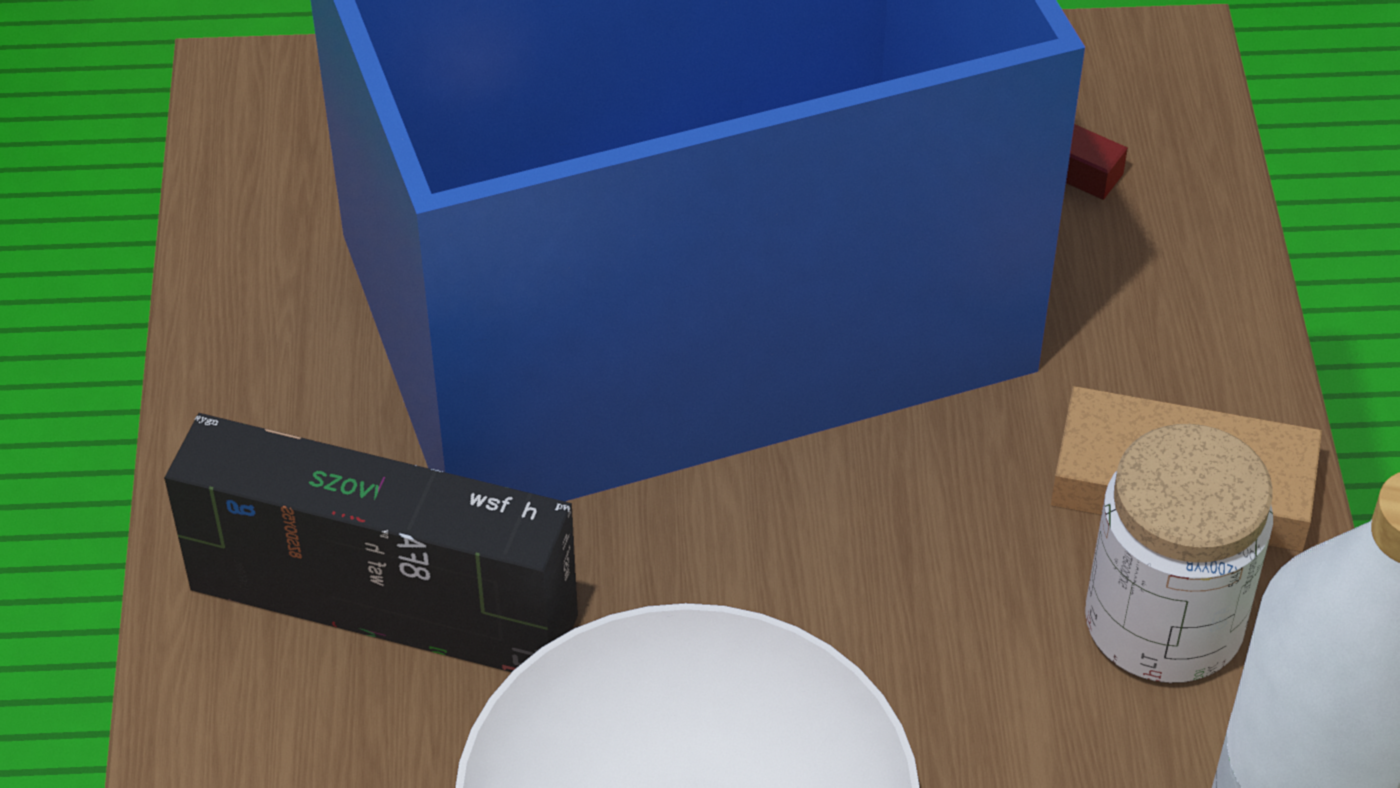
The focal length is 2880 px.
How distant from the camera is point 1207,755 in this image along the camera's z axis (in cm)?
127.6

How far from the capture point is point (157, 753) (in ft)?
4.19

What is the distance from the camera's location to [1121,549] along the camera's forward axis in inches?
48.99

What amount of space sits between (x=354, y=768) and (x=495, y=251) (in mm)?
242

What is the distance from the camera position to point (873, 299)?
1329mm

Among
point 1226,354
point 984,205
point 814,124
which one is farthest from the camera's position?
point 1226,354

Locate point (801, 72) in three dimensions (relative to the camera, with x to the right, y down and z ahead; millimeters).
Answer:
(52, -166, 1484)

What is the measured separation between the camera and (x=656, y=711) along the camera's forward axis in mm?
1271

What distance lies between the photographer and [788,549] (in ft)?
4.42

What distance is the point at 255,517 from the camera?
1.27 m

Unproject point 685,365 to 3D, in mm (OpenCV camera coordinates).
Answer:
(-7, -13, 1318)

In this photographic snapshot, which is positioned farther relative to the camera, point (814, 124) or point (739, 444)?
point (739, 444)

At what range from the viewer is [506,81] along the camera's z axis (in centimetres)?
141.7

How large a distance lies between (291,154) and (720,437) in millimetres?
302

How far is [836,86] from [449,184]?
210 millimetres

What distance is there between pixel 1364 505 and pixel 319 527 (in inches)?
45.71

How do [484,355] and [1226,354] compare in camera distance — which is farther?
[1226,354]
